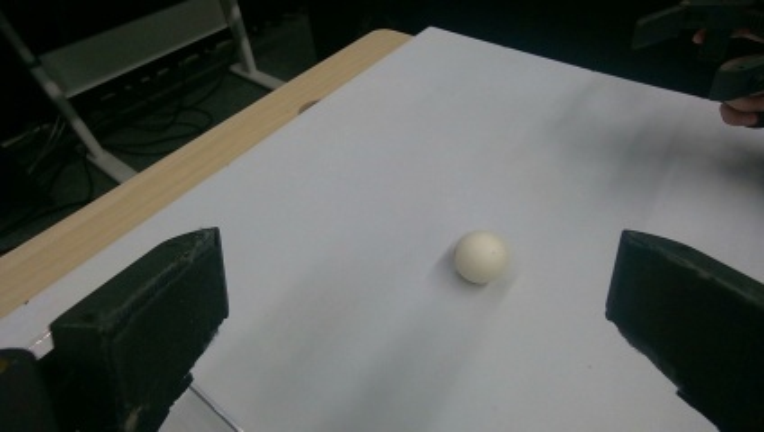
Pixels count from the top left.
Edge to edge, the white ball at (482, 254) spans 1.5 in.
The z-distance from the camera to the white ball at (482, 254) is 11.3 in.
